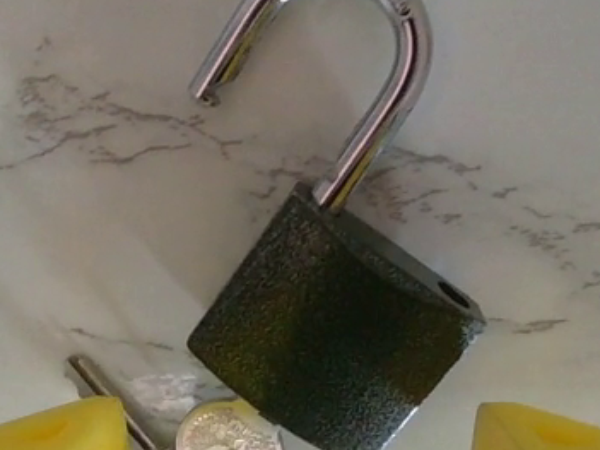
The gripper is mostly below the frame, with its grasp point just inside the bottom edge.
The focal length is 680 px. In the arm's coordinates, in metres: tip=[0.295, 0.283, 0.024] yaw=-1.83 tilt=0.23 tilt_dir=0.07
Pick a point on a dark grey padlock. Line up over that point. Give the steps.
Dark grey padlock: at (329, 331)
Going straight down, the gripper lands at: (301, 434)
Offset right in the picture ≈ 0.004 m
Offset up in the picture ≈ 0.017 m
Picture right, in the arm's axes = (cos(yaw), sin(yaw)) = (cos(-1.83), sin(-1.83)) = (-0.256, -0.967)
Picture up, in the arm's axes = (-sin(yaw), cos(yaw)) = (0.967, -0.256)
Move = offset right × picture right + offset up × picture up = 0.004 × (-0.256, -0.967) + 0.017 × (0.967, -0.256) = (0.015, -0.008) m
New position = tip + move = (0.295, 0.283) + (0.015, -0.008) = (0.310, 0.275) m
Distance to move = √(0.015² + (-0.008)²) = 0.017 m
Lined up before moving (within 0.02 m)? 0.017 < 0.02, so yes
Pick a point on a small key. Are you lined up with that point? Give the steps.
Small key: at (223, 426)
Going straight down, the gripper lands at: (301, 434)
Offset right in the picture ≈ -0.013 m
Offset up in the picture ≈ -0.006 m
Picture right, in the arm's axes = (cos(yaw), sin(yaw)) = (cos(-1.83), sin(-1.83)) = (-0.256, -0.967)
Picture up, in the arm's axes = (-sin(yaw), cos(yaw)) = (0.967, -0.256)
Move = offset right × picture right + offset up × picture up = -0.013 × (-0.256, -0.967) + (-0.006) × (0.967, -0.256) = (-0.002, 0.014) m
New position = tip + move = (0.295, 0.283) + (-0.002, 0.014) = (0.293, 0.297) m
Distance to move = √((-0.002)² + 0.014²) = 0.014 m
Lined up (within 0.02 m)? 0.014 < 0.02, so yes
